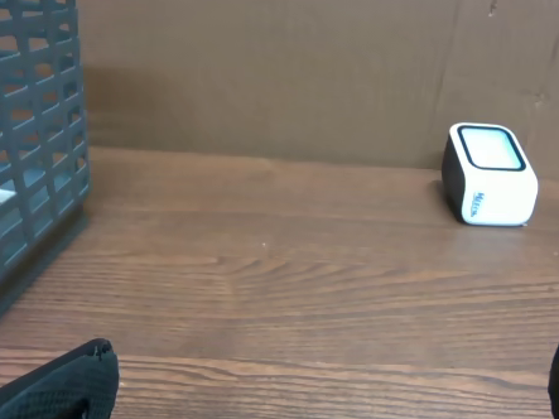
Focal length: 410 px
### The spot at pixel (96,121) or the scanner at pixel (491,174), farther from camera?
The spot at pixel (96,121).

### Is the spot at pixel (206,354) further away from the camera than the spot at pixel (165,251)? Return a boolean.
False

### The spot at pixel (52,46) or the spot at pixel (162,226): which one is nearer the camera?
The spot at pixel (52,46).

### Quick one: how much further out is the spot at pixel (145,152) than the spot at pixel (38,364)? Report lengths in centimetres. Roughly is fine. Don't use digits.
Thirty-three centimetres.

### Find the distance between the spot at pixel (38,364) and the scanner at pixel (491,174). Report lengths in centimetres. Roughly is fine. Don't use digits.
Forty-six centimetres.

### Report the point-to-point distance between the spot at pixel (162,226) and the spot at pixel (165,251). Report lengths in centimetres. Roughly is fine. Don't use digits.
Five centimetres.

